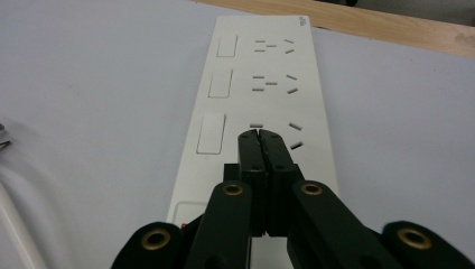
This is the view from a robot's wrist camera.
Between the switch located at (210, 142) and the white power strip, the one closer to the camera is the switch.
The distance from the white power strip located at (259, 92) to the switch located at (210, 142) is 5 centimetres.
